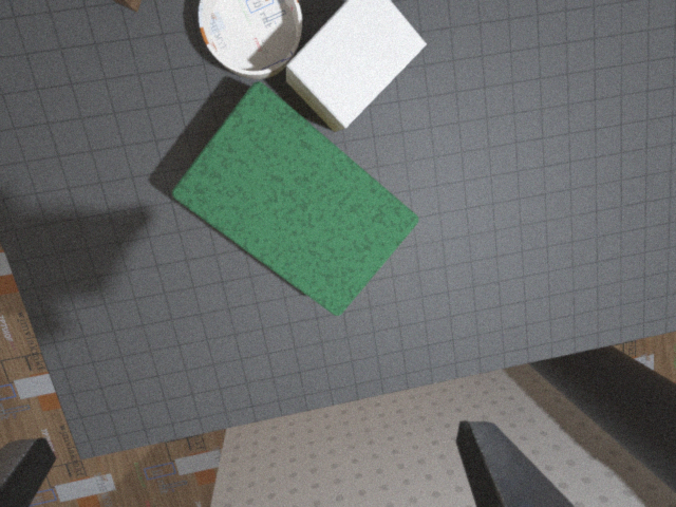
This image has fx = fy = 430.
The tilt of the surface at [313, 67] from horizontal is 0°.
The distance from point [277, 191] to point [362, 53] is 8.0cm.
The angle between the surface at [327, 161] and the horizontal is 0°.
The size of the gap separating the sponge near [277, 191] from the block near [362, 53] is 0.9cm.
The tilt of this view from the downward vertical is 15°.
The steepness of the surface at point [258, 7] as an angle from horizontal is 0°.
